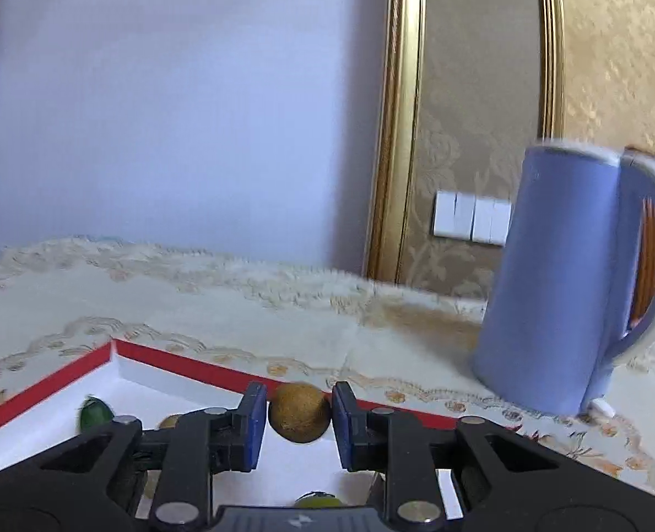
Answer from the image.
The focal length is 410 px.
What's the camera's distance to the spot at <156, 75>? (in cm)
89.4 centimetres
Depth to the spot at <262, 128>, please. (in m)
0.918 metres
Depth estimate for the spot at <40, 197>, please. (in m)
0.978 metres
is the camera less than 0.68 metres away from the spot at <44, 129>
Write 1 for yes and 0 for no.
0
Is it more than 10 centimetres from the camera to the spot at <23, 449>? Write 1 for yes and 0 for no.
1
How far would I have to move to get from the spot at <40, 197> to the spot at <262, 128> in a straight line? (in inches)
27.2 inches
